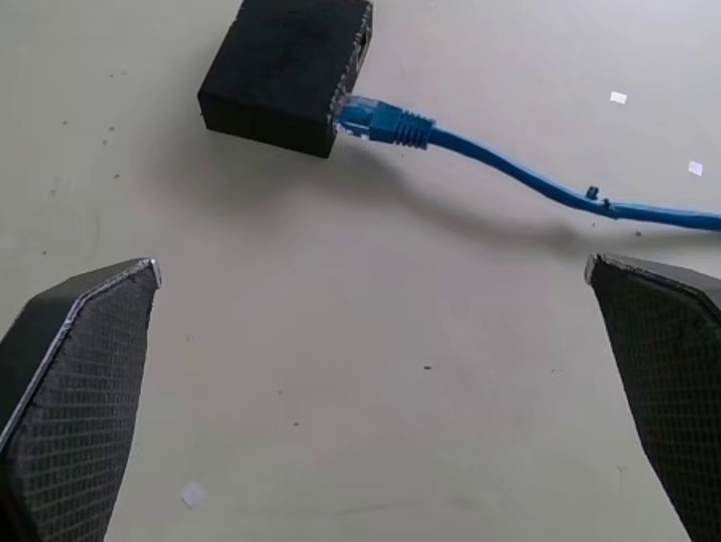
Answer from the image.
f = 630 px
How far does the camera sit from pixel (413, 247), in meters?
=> 0.200
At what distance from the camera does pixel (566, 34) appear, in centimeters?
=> 24.1
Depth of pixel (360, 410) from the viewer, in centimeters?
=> 17.6
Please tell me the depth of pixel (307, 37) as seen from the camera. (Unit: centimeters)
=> 20.7
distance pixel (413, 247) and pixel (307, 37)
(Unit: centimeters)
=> 7.9
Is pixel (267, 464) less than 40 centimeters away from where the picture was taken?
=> yes
